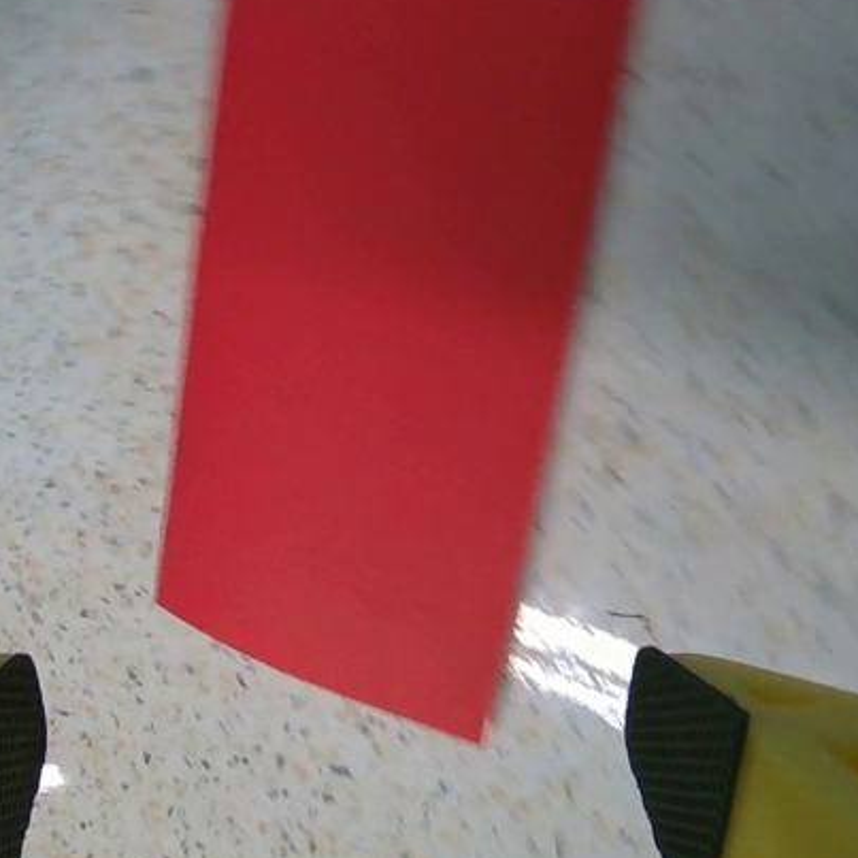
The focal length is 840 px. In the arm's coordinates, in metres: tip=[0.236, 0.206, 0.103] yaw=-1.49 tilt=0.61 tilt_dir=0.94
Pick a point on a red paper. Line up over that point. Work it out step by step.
Red paper: at (429, 24)
Where the gripper would land: (548, 517)
Error right in the picture ≈ -0.026 m
Error up in the picture ≈ 0.105 m
Picture right, in the arm's axes = (cos(yaw), sin(yaw)) = (cos(-1.49), sin(-1.49)) = (0.081, -0.997)
Picture up, in the arm's axes = (-sin(yaw), cos(yaw)) = (0.997, 0.081)
Move = error right * picture right + error up * picture up = -0.026 * (0.081, -0.997) + 0.105 * (0.997, 0.081) = (0.103, 0.034) m
Goal = tip + move = (0.236, 0.206) + (0.103, 0.034) = (0.339, 0.240) m
Distance to move = sqrt(0.103^2 + 0.034^2) = 0.108 m
Lined up before moving (within 0.02 m)? 0.108 >= 0.02, so no
